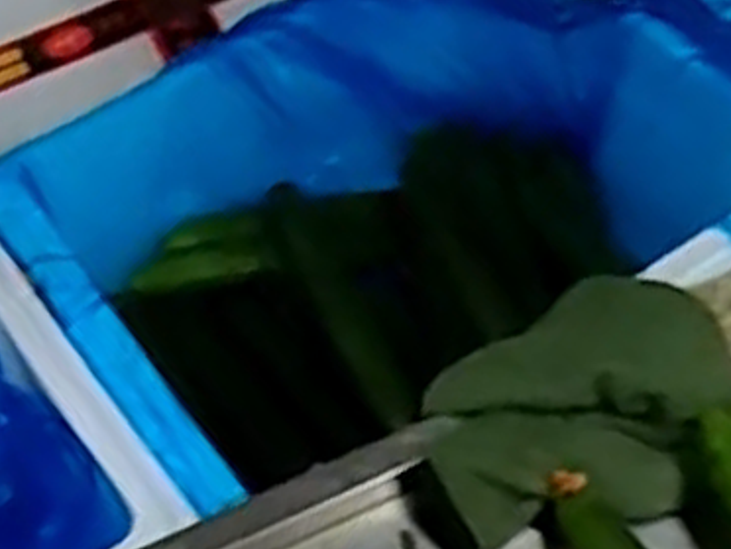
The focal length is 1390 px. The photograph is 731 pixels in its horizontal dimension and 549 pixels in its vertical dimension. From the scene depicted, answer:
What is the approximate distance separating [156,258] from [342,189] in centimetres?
16.4

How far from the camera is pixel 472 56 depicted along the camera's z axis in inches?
40.86

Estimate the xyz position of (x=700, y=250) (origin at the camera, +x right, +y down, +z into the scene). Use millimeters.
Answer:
(193, -14, 796)

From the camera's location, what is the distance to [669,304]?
660mm

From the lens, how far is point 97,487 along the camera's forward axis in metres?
0.741

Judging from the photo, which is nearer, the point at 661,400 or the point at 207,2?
the point at 661,400

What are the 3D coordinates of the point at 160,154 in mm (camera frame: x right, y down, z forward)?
(-147, -86, 994)

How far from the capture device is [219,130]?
1015mm

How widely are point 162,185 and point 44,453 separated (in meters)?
0.288

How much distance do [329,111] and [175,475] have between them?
386 mm

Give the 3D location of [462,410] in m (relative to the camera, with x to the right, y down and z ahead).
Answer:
(0.045, 0.063, 0.646)

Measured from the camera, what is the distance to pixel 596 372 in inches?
24.43

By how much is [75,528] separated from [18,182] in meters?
0.302

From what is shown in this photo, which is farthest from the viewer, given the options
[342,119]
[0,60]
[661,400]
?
[0,60]

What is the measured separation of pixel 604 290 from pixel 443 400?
0.093m

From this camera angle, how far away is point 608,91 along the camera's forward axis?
0.993 metres

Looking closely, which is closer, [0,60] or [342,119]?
[342,119]

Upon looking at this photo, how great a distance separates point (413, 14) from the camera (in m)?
1.023

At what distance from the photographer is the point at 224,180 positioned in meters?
1.040

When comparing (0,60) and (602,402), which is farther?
(0,60)

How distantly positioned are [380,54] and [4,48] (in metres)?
0.405

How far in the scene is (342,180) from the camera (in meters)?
1.085

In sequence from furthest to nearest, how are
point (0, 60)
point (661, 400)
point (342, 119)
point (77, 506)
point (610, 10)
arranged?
point (0, 60), point (342, 119), point (610, 10), point (77, 506), point (661, 400)
